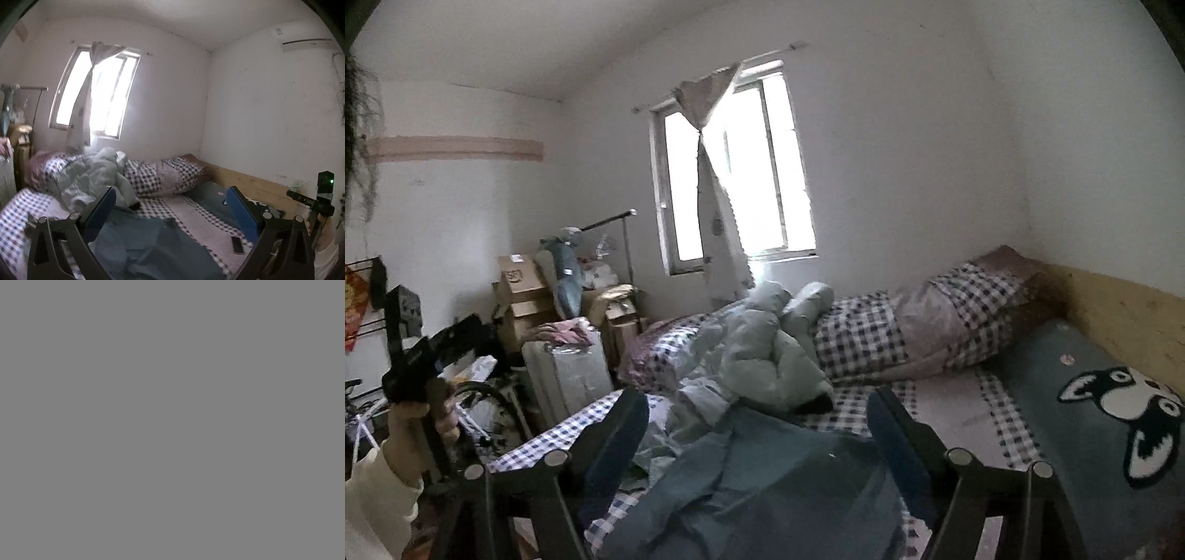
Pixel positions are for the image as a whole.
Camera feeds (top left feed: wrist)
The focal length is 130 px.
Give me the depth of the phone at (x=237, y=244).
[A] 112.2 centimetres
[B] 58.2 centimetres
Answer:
B
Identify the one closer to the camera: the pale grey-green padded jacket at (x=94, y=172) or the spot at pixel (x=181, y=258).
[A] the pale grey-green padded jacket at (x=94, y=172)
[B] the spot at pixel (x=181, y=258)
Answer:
B
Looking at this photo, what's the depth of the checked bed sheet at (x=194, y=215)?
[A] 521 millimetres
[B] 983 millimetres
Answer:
B
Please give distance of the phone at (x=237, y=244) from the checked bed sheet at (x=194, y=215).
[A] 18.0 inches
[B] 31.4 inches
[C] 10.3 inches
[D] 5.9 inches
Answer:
A
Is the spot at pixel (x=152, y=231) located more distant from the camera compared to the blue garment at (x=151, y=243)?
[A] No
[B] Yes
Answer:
B
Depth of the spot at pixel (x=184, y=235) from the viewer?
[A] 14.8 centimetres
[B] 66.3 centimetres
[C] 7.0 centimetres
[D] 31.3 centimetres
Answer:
B
